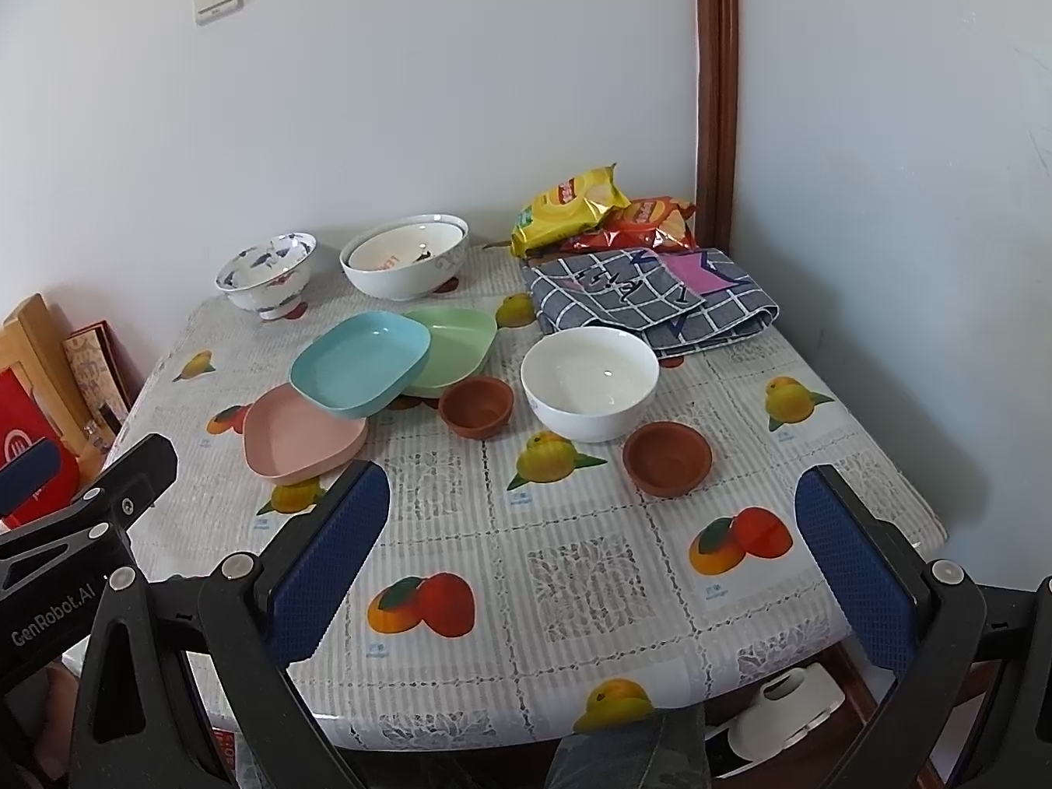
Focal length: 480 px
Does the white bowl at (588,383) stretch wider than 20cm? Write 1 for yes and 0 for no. 0
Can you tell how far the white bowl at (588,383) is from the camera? About 46cm from the camera.
